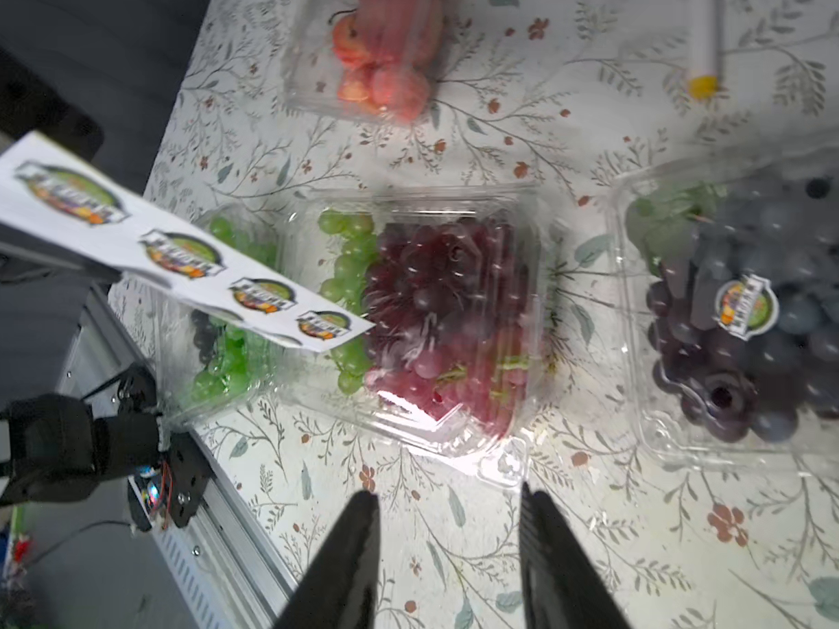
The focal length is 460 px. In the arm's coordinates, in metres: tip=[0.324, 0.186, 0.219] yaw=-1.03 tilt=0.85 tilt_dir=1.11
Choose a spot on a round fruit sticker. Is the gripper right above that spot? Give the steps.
Round fruit sticker: pixel (746, 300)
Where the gripper would land: (644, 422)
Offset right in the picture ≈ 0.057 m
Offset up in the picture ≈ 0.053 m
Picture right, in the arm's axes = (cos(yaw), sin(yaw)) = (cos(-1.03), sin(-1.03)) = (0.515, -0.857)
Picture up, in the arm's axes = (-sin(yaw), cos(yaw)) = (0.857, 0.515)
Move = offset right * picture right + offset up * picture up = 0.057 * (0.515, -0.857) + 0.053 * (0.857, 0.515) = (0.075, -0.022) m
New position = tip + move = (0.324, 0.186) + (0.075, -0.022) = (0.399, 0.164) m
Length of the move = sqrt(0.075^2 + (-0.022)^2) = 0.078 m
Lined up (within 0.02 m)? 0.078 >= 0.02, so no
